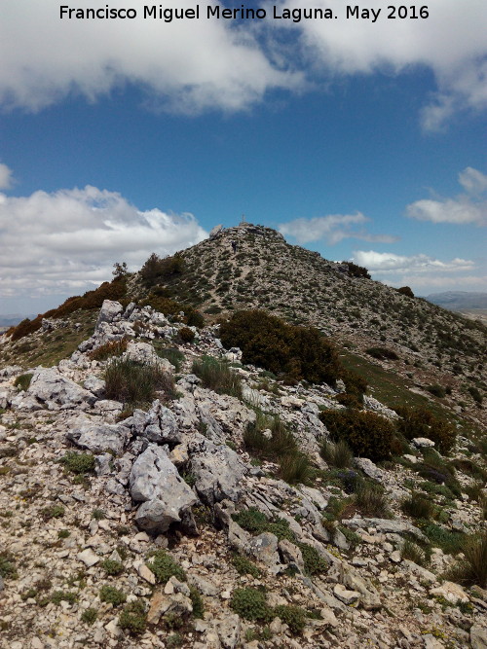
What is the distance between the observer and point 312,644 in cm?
543

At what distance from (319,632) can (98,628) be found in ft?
11.3

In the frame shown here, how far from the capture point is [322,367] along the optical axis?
22453mm

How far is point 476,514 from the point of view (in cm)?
1117

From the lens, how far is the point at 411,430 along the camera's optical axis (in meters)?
17.9

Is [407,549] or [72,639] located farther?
[407,549]

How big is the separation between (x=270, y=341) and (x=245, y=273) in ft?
105

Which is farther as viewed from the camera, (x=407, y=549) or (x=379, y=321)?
(x=379, y=321)

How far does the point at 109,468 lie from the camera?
7.87m

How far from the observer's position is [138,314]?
23.5 meters

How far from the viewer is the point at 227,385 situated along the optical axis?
14898mm

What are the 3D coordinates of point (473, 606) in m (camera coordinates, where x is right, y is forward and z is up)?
(4.48, 6.79, -5.50)

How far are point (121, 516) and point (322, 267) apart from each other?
57.6m

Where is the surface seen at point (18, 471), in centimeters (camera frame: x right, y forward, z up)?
(-473, 735, -310)

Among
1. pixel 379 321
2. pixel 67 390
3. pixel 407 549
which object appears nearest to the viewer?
pixel 407 549

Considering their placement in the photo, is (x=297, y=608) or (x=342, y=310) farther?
(x=342, y=310)

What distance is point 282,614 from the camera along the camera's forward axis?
18.8 ft

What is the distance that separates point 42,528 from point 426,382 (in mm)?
30465

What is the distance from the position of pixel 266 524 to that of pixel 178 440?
9.69 ft

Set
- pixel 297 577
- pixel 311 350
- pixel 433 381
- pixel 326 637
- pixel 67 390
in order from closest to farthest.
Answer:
pixel 326 637, pixel 297 577, pixel 67 390, pixel 311 350, pixel 433 381

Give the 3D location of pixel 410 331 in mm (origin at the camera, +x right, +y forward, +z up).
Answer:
(19954, 41688, -814)

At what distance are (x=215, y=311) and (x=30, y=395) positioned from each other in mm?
29053

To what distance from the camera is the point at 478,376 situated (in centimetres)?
3362
